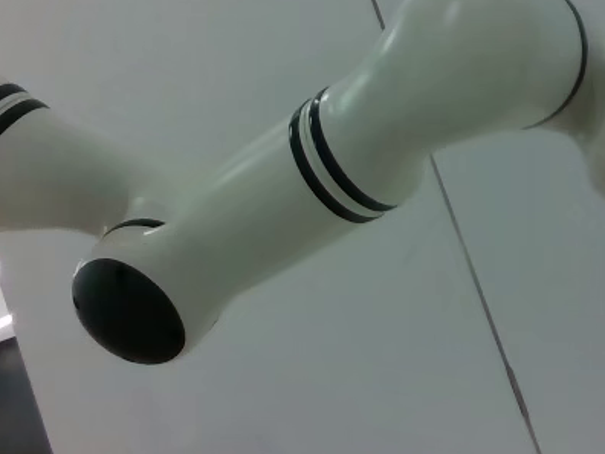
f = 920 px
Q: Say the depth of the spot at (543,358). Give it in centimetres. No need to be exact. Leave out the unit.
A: 77
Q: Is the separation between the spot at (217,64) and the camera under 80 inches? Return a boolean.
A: True
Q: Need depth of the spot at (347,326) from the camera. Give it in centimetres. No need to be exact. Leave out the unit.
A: 78
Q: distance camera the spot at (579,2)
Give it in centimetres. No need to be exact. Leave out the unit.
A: 78
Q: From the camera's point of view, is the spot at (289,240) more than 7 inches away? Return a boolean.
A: True
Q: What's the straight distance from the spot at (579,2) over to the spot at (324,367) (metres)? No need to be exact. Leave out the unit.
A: 0.38
